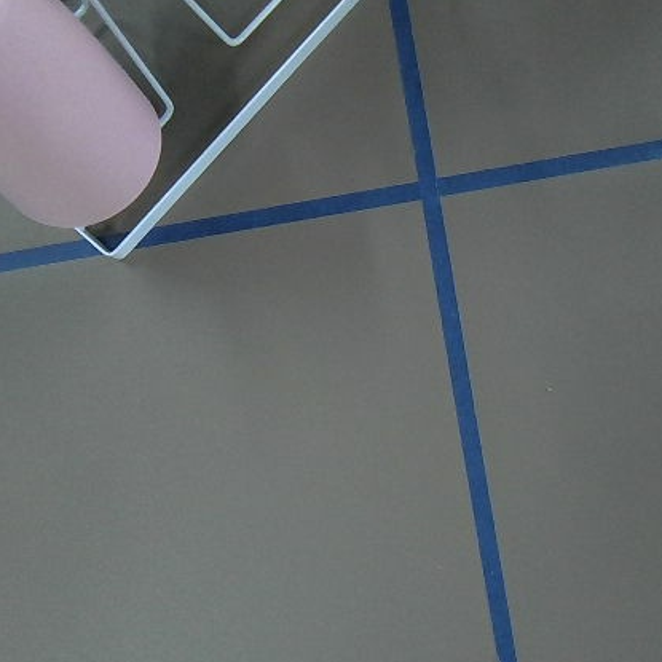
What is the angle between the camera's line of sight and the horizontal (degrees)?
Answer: 84
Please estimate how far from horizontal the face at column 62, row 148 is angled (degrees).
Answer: 67
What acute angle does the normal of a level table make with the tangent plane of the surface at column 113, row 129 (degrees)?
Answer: 20
